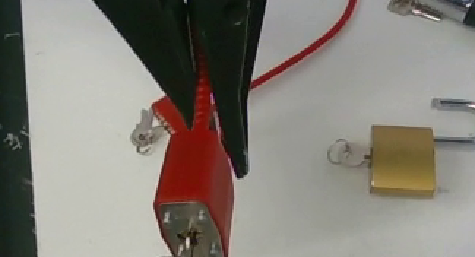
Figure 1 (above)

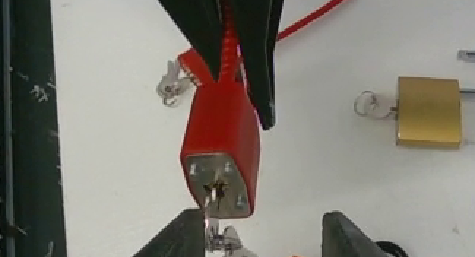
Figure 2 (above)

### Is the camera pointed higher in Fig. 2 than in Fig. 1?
no

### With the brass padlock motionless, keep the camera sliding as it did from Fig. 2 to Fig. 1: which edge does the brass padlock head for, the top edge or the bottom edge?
the bottom edge

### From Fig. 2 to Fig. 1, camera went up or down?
up

